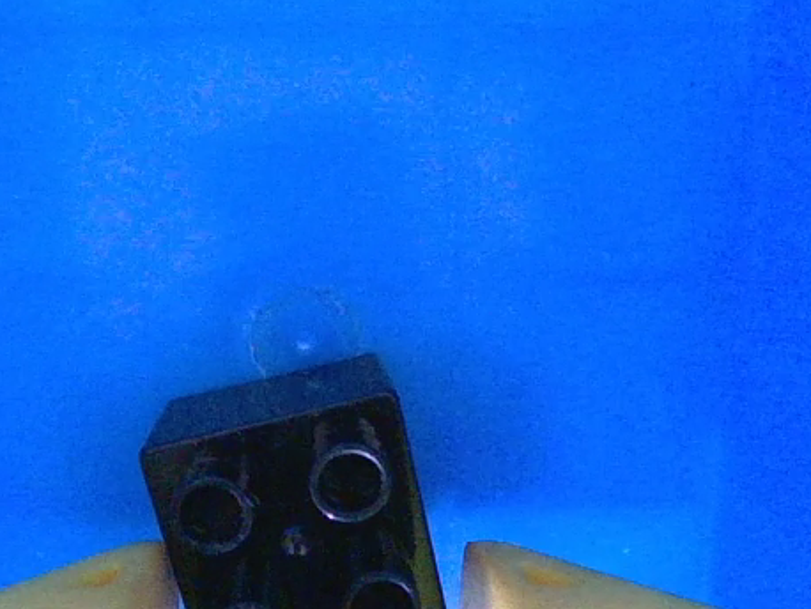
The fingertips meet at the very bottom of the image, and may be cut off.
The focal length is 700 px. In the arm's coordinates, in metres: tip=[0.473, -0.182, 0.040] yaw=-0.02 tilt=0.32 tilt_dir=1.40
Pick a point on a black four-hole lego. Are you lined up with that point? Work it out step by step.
Black four-hole lego: pixel (280, 478)
Going straight down, the gripper lands at: (318, 580)
Gap right in the image ~ -0.004 m
Gap up in the image ~ 0.018 m
Image right, in the arm's axes = (cos(yaw), sin(yaw)) = (cos(-0.02), sin(-0.02)) = (1.000, -0.020)
Image up, in the arm's axes = (-sin(yaw), cos(yaw)) = (0.020, 1.000)
Move = gap right * image right + gap up * image up = -0.004 * (1.000, -0.020) + 0.018 * (0.020, 1.000) = (-0.004, 0.018) m
New position = tip + move = (0.473, -0.182) + (-0.004, 0.018) = (0.469, -0.164) m
Distance to move = sqrt((-0.004)**2 + 0.018**2) = 0.018 m
Lined up (within 0.02 m)? 0.018 < 0.02, so yes
